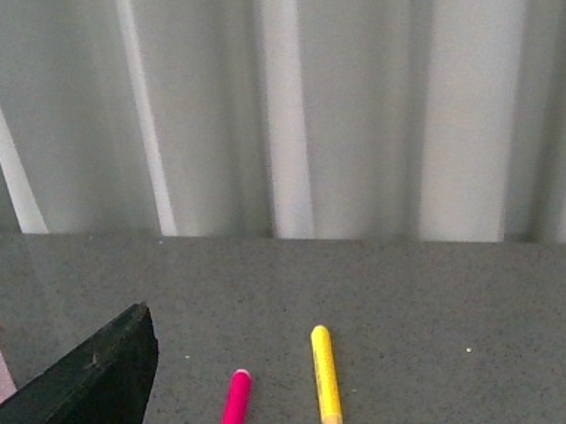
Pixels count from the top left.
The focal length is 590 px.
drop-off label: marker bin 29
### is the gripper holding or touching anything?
It doesn't appear to be holding anything in this view.

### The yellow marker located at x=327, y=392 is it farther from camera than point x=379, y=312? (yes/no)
No.

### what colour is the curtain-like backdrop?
light grey

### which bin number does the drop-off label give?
bin 29

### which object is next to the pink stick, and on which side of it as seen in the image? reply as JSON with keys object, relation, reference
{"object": "yellow stick", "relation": "right of", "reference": "pink stick"}

